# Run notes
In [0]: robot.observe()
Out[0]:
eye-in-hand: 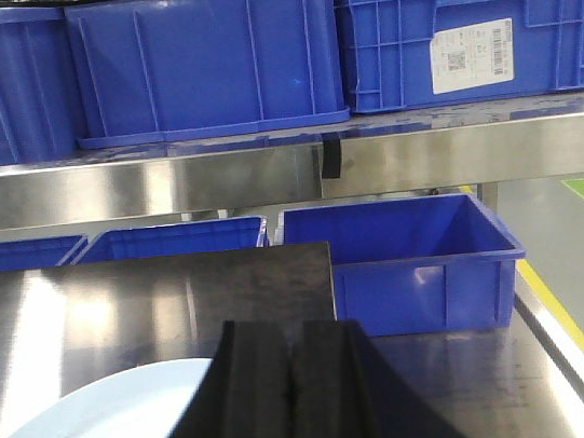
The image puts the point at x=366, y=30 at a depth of 639 millimetres.
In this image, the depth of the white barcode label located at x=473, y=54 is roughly 656 millimetres.
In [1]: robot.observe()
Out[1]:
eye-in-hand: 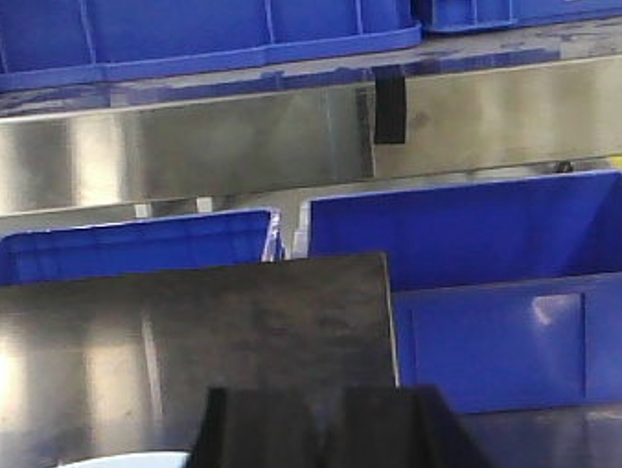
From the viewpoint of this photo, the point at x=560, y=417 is 1171 millimetres away.
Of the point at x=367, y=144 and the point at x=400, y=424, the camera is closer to the point at x=400, y=424.
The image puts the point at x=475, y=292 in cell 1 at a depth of 1084 millimetres.
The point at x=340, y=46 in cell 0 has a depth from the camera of 680 millimetres.
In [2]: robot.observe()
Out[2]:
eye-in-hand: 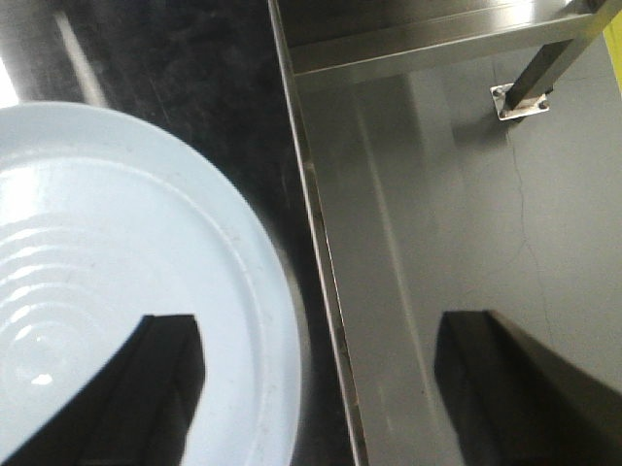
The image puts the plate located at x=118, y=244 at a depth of 180 millimetres.
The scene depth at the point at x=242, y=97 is 183 millimetres.
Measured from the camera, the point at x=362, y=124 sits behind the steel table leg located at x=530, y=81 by 258 millimetres.
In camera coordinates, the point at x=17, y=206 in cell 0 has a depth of 544 millimetres.
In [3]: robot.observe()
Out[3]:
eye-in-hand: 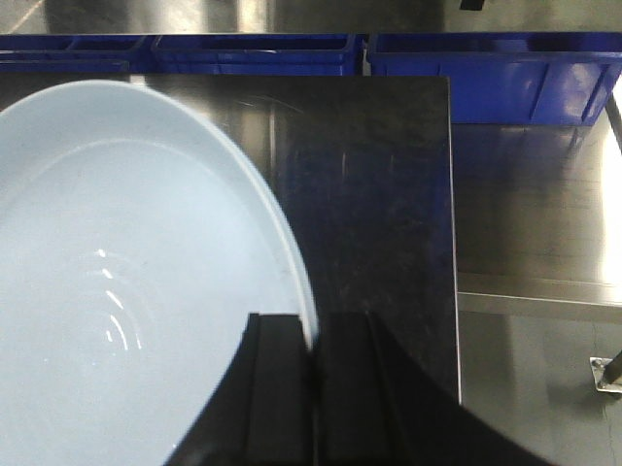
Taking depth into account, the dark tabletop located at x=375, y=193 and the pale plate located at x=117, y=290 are 242 millimetres apart.
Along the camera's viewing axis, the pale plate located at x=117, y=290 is 159 millimetres out.
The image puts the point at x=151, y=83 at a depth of 495 millimetres.
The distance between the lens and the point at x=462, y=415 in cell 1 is 1169 millimetres.
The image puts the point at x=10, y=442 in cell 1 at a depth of 394 millimetres.
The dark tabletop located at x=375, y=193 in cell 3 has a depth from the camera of 369 millimetres.
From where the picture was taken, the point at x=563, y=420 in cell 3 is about 1040 millimetres away.
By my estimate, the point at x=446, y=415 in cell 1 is 107 millimetres from the camera.
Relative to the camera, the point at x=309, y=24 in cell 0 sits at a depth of 643 millimetres.
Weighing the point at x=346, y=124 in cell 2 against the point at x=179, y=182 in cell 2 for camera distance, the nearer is the point at x=179, y=182 in cell 2.
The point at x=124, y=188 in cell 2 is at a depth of 181 millimetres.
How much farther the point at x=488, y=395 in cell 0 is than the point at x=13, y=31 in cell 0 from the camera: 445 millimetres.
